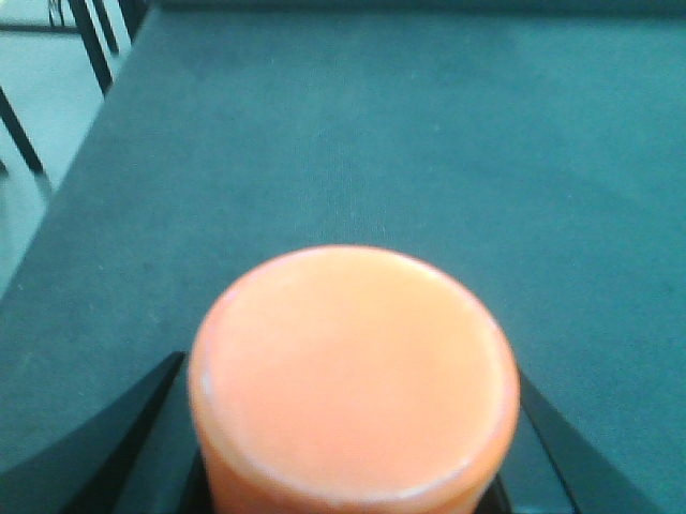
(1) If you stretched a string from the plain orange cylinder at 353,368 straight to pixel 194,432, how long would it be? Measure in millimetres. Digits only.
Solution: 182
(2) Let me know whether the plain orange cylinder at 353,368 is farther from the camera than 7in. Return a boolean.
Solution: False
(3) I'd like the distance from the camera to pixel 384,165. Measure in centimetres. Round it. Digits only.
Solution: 60
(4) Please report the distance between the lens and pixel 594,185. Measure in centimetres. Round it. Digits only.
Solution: 57
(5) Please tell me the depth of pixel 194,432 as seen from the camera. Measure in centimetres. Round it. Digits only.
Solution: 24
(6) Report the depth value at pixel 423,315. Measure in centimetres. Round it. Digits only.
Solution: 9
